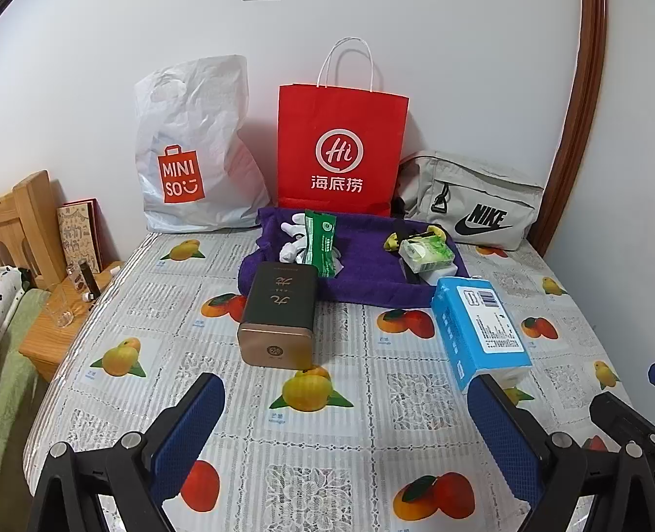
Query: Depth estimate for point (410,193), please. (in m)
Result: 0.592 m.
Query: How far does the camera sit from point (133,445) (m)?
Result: 0.060 m.
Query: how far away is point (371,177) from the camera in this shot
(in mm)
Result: 545 mm.
